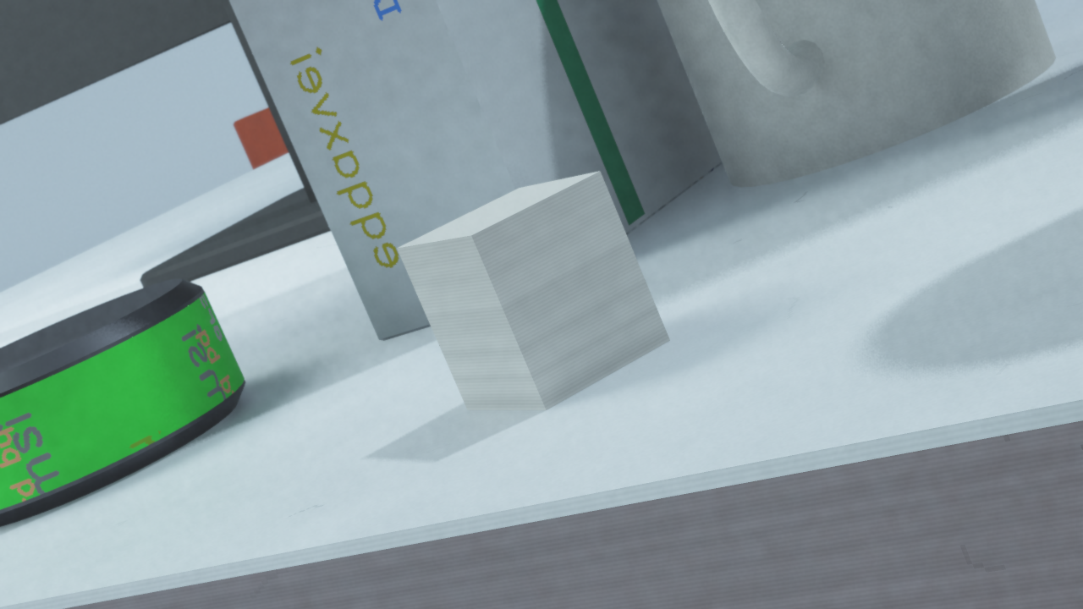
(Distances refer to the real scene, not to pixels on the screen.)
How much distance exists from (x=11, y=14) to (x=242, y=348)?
0.45 meters

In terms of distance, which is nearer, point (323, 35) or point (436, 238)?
point (436, 238)

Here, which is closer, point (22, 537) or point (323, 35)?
point (22, 537)

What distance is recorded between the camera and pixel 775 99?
0.48 m

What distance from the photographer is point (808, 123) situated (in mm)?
480

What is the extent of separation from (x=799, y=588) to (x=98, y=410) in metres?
0.24

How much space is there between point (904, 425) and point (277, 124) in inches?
26.83

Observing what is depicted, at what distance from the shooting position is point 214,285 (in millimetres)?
834

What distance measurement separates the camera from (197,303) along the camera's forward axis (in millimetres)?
490

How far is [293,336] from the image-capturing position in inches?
23.02

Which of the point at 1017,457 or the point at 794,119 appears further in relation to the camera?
the point at 794,119

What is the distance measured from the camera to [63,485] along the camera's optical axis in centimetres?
46.1

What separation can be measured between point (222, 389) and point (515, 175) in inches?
3.61

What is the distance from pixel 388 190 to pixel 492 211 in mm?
121

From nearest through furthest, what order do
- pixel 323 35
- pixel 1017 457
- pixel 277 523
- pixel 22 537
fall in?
pixel 1017 457 → pixel 277 523 → pixel 22 537 → pixel 323 35

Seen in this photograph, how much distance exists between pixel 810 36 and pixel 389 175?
109mm

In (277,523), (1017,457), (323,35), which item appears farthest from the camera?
(323,35)

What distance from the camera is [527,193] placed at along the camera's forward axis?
376mm

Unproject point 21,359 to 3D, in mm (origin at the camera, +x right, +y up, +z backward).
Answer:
(-126, -13, -471)

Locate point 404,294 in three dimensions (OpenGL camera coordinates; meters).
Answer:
(-0.035, 0.002, -0.497)

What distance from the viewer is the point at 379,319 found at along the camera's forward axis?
1.652 ft

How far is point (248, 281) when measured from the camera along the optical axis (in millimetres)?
794

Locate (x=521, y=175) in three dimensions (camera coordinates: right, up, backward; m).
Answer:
(-0.005, 0.032, -0.475)
